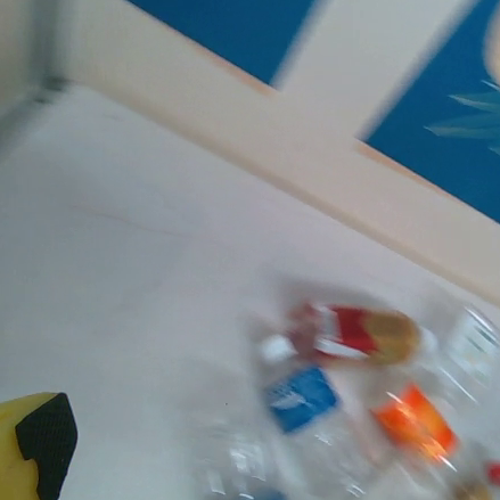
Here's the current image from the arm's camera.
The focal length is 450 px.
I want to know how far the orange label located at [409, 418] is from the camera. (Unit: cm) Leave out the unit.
45.7
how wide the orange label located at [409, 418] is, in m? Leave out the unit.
0.075
